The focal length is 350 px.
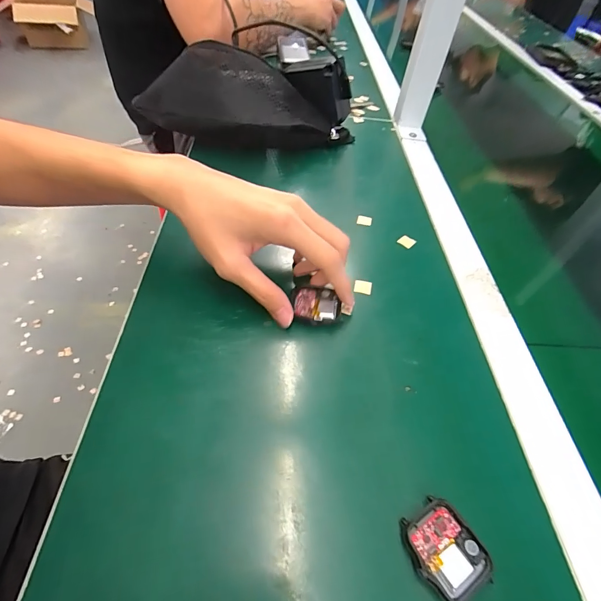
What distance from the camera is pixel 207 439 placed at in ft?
0.788

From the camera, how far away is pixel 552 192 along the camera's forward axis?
1.078 meters

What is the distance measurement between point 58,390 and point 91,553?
0.984 metres

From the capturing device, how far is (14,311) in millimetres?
1146

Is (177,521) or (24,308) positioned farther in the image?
(24,308)

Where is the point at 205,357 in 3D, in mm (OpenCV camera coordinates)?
(-74, 45, 272)

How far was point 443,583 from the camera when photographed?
0.183 metres

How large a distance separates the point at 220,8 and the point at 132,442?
2.252 feet

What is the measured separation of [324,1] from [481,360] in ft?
2.825

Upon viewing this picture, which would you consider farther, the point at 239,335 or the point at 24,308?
the point at 24,308

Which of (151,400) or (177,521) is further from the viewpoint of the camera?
(151,400)

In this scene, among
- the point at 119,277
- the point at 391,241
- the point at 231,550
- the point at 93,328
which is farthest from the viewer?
the point at 119,277

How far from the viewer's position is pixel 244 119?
0.407 m

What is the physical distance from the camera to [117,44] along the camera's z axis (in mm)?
824

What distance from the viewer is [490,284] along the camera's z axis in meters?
0.347

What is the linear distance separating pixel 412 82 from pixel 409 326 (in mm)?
412

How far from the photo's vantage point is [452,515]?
20.6 cm

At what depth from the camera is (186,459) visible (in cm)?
23.3

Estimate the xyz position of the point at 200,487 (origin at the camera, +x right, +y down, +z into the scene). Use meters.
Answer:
(-0.065, 0.123, 0.229)

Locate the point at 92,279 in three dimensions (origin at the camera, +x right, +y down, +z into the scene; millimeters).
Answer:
(-747, -75, 1274)

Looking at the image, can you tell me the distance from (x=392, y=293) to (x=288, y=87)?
307mm

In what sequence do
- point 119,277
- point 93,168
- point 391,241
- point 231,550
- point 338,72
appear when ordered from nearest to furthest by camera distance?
point 231,550 < point 93,168 < point 391,241 < point 338,72 < point 119,277

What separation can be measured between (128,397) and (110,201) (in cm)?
17.9
